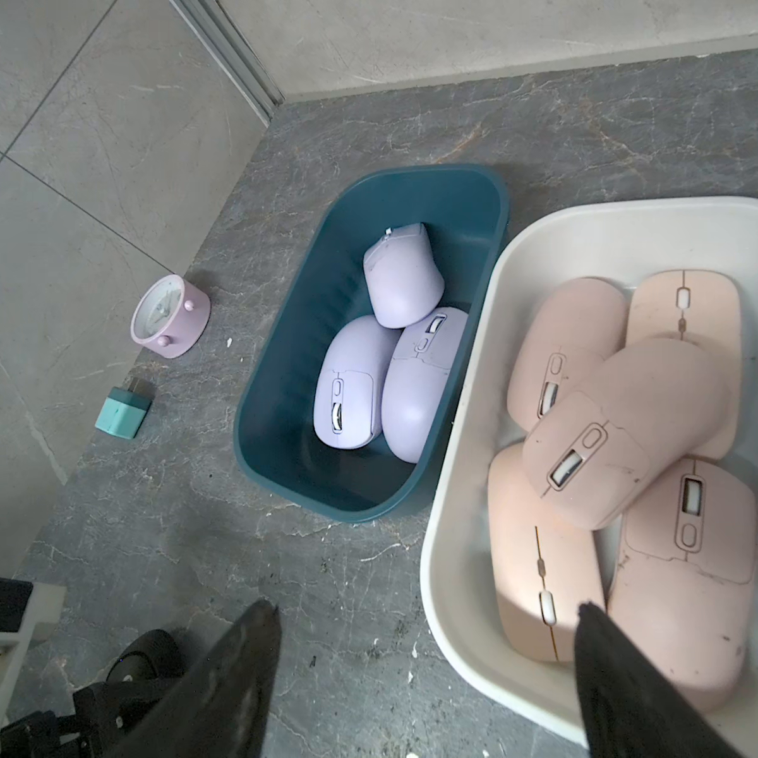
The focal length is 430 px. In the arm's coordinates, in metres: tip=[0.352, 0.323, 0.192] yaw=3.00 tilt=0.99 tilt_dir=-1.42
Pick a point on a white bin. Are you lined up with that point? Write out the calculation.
White bin: pixel (666, 207)
Going straight down, the gripper lands at: (547, 617)
Offset right in the image: about 0.093 m
Offset up in the image: about 0.186 m
Image right, in the arm's axes = (cos(yaw), sin(yaw)) = (cos(3.00), sin(3.00)) = (-0.990, 0.141)
Image up, in the arm's axes = (-sin(yaw), cos(yaw)) = (-0.141, -0.990)
Move = offset right * image right + offset up * image up = 0.093 * (-0.990, 0.141) + 0.186 * (-0.141, -0.990) = (-0.118, -0.171) m
Goal = tip + move = (0.352, 0.323) + (-0.118, -0.171) = (0.234, 0.152) m
Length of the move = sqrt((-0.118)^2 + (-0.171)^2) = 0.208 m
Lined up (within 0.02 m)? 0.208 >= 0.02, so no
